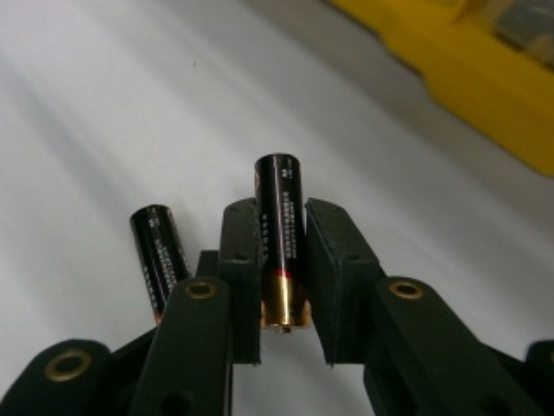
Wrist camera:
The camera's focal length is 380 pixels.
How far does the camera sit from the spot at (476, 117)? 5.6 inches
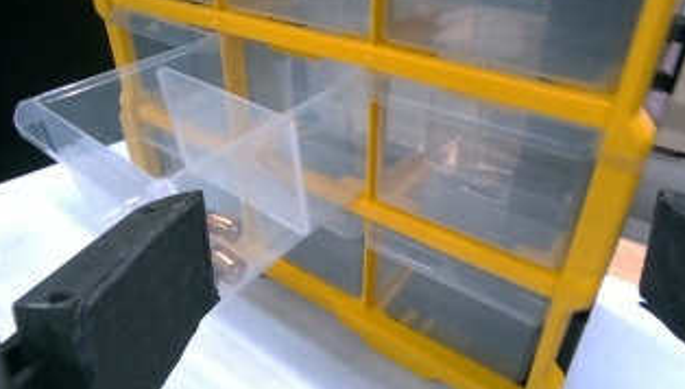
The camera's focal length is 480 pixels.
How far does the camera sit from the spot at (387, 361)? 13.4 inches
